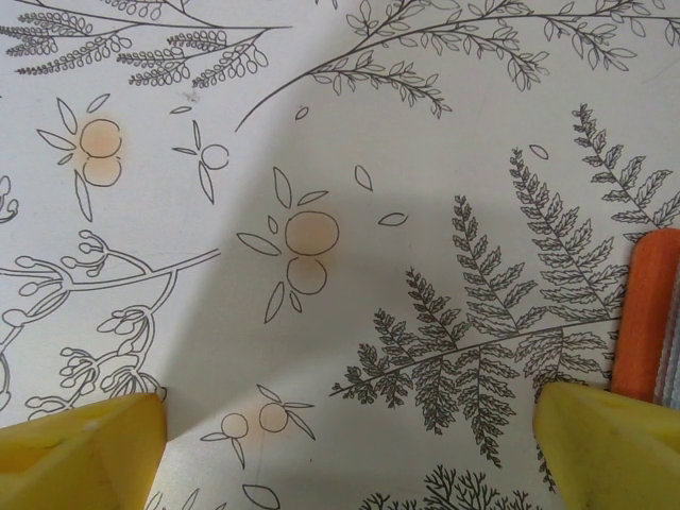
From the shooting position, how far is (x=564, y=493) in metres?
0.083

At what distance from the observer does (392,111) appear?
0.101 m

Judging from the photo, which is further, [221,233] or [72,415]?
[221,233]

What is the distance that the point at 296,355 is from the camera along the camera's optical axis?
0.096 meters

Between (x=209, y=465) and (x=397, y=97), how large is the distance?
9.8cm

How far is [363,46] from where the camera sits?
0.103 metres

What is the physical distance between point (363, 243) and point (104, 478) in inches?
2.69

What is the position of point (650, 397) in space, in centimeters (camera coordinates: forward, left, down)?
(8.8, -6.6, 3.1)

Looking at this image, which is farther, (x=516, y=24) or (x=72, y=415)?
(x=516, y=24)

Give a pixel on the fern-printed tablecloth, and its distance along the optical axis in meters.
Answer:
(319, 128), 0.101 meters

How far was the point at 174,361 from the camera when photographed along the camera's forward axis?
9.6 centimetres

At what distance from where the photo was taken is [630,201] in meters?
0.098

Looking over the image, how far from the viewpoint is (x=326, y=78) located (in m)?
0.102

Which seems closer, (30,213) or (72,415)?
(72,415)

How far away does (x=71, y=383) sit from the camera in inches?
3.80

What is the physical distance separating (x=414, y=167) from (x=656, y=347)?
66mm

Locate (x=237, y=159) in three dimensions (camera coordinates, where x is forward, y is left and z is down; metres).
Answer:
(0.101, 0.026, -0.023)
